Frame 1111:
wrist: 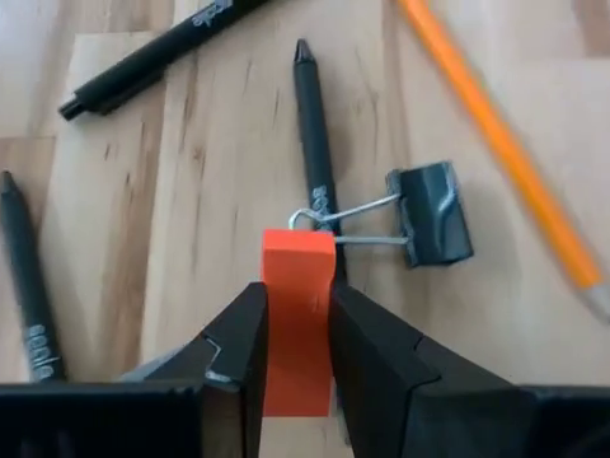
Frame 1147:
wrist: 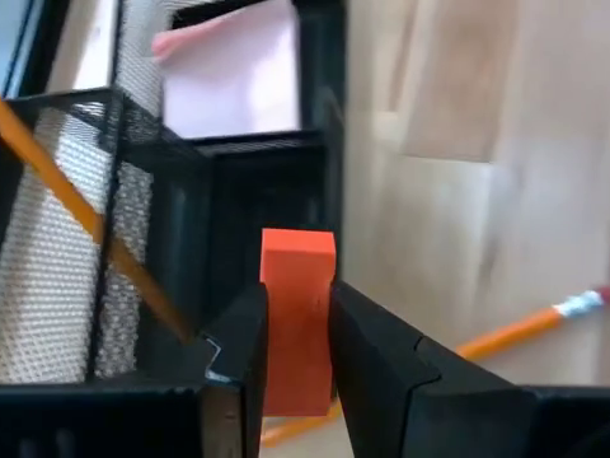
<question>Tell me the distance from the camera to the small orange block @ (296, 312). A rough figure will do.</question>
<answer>Depth: 4 in.</answer>
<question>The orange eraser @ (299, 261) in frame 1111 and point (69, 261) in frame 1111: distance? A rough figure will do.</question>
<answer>Close to 4 in.</answer>
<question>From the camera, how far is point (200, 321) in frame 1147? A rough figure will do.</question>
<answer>It's about 8 in away.</answer>
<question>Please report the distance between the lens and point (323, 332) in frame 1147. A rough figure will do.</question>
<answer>Estimated at 4 in.</answer>
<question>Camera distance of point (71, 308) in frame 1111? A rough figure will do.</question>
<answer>The camera is 6 in from point (71, 308) in frame 1111.</answer>
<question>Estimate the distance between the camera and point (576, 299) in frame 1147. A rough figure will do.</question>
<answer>Around 6 in.</answer>
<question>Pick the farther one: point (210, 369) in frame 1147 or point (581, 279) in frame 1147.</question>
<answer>Point (581, 279) in frame 1147 sits farther back.</answer>
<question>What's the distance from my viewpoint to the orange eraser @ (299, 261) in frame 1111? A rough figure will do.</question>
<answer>Roughly 4 in.</answer>
